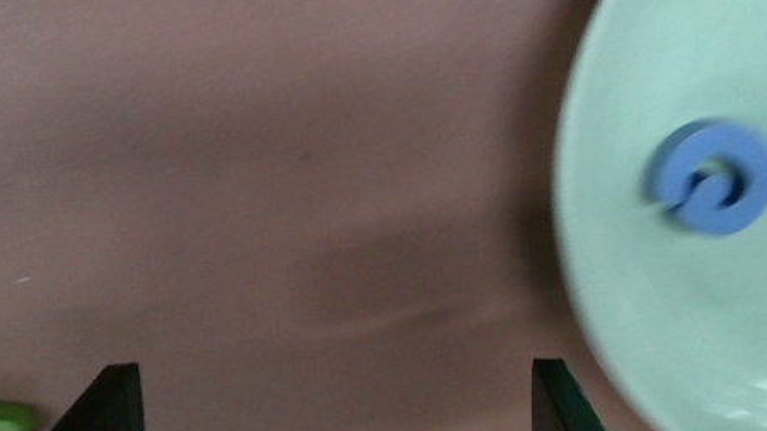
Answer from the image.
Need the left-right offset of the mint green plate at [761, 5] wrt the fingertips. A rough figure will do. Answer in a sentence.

Relative to the jaws, the side-to-side position of the mint green plate is 0.11 m to the right.

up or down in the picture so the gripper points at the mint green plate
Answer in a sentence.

In the wrist camera frame, the gripper points at the mint green plate by going up.

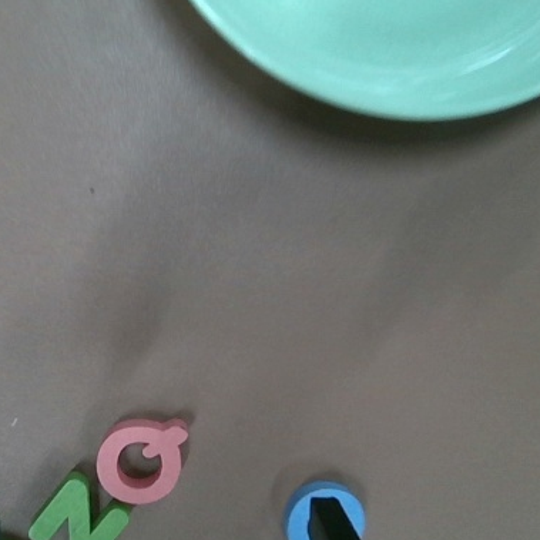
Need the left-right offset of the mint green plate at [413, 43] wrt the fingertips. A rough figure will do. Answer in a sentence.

Relative to the jaws, the side-to-side position of the mint green plate is 0.09 m to the right.

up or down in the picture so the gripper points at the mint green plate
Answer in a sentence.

In the wrist camera frame, the gripper points at the mint green plate by going up.

